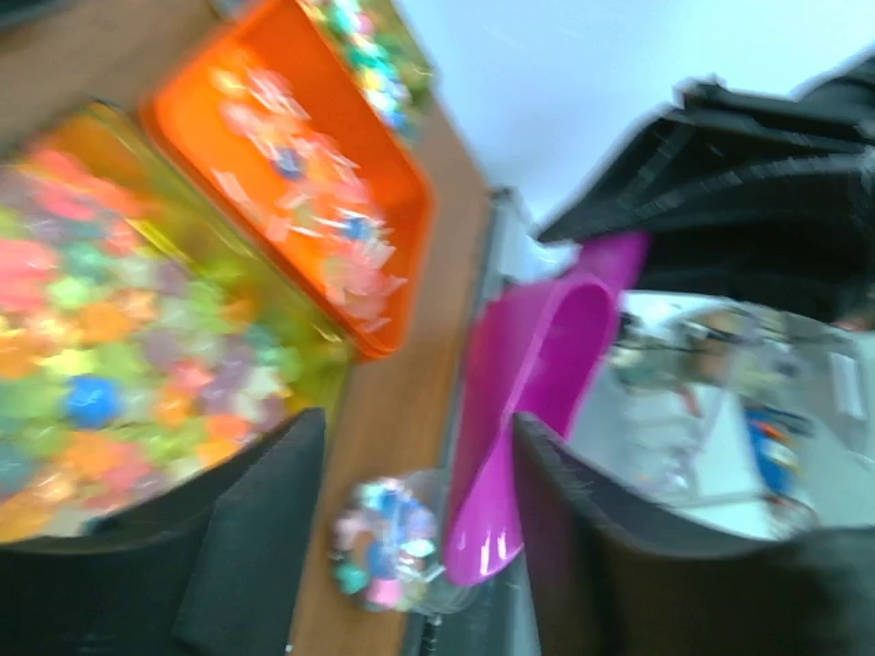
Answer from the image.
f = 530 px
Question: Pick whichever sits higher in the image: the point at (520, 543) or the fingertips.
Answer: The fingertips

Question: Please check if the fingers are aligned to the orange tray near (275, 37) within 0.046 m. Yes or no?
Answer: No

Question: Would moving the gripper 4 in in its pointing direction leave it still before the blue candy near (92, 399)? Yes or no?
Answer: No

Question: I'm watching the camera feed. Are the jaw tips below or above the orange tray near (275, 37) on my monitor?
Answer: Below

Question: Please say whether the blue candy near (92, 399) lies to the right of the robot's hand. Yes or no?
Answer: No

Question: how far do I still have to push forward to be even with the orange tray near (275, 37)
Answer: 306 mm

